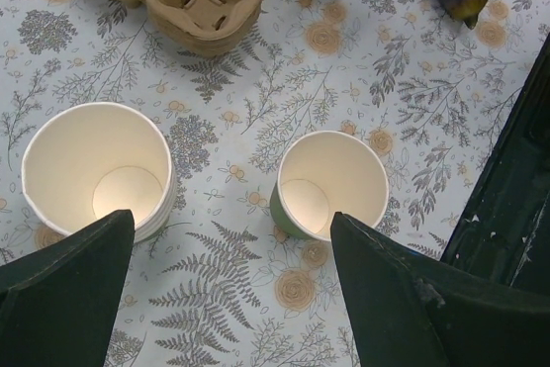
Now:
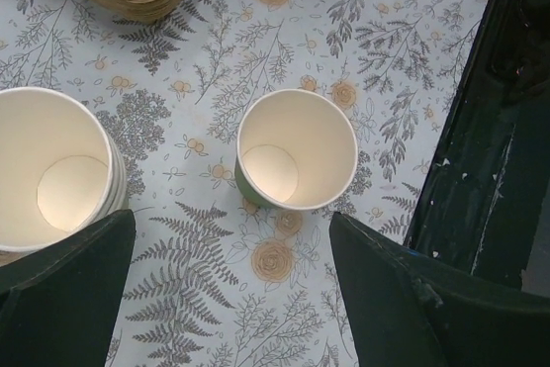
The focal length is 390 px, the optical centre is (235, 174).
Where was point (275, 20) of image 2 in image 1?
[323, 66]
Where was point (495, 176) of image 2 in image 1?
[524, 239]
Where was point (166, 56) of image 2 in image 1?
[220, 88]
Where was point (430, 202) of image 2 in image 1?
[456, 255]
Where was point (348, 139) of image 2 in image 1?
[381, 183]
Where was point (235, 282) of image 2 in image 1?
[257, 304]
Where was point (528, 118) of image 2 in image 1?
out of view
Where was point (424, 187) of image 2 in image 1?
[451, 240]
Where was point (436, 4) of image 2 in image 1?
[479, 68]
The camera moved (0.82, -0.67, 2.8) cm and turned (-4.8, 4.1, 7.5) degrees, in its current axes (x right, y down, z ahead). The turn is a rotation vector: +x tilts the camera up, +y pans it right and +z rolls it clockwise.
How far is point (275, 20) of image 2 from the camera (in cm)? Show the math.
Same point in image 1: (323, 66)
Lens distortion: small
With the camera's turn undone = (323, 66) rotated by (4.8, -4.1, -7.5) degrees = (279, 23)
Parallax in x = 279 - 275 = 4 px, too small to triangulate
Depth by eye ~ 41.5 cm
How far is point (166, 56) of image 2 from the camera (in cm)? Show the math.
Same point in image 1: (220, 88)
Lens distortion: small
With the camera's turn undone = (220, 88) rotated by (4.8, -4.1, -7.5) degrees = (178, 57)
Parallax in x = 178 - 166 = 12 px
Pixels from centre = 178 - 235 = -57 px
Depth = (focal length * move right - pixels from centre * move ahead) / parallax = (390 * 0.82 - (-57) * 2.8) / 12 = (319.8 - (-159.6)) / 12 = 479.4 / 12 = 39.9 cm
